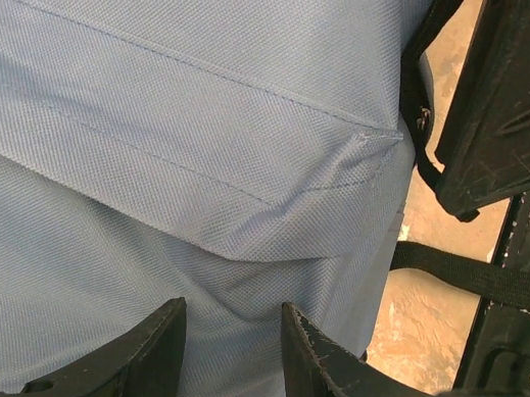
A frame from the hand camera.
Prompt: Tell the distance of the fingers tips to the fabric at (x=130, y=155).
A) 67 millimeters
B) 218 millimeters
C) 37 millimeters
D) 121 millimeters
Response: A

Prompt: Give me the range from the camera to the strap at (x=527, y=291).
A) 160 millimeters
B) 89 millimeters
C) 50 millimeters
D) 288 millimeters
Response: D

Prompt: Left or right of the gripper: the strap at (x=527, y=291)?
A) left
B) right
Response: B

